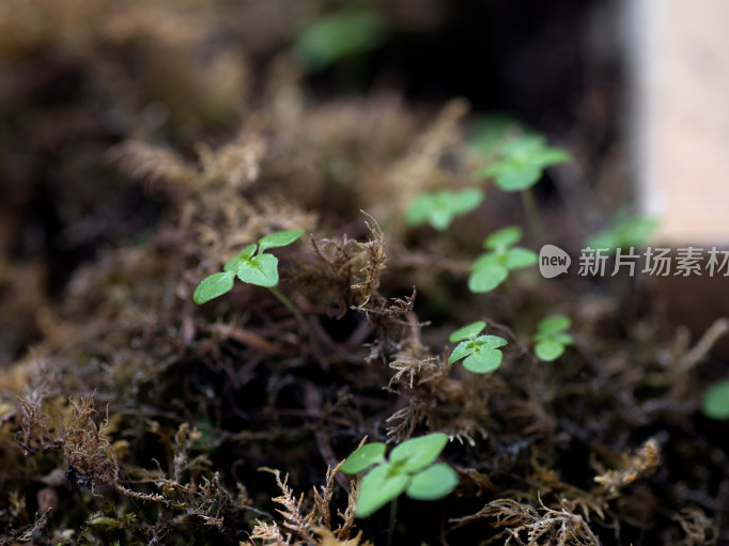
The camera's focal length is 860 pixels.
[request] is the camera less than 30 centimetres away from the thin plant stem @ (297, 317)
[reply] Yes
[request] camera to the heart-shaped green leaf @ (418, 452) longer than camera to point (127, 290)?
[reply] No
[request] Camera-to-small green sprout @ (401, 472) range (cm)?
[reply] 11.6 centimetres
[request] At what distance from the camera does point (677, 87) appear (cm)?
[reply] 19.7 centimetres
[request] Which one's nearer, point (472, 401) or point (31, 256)?
[reply] Point (472, 401)
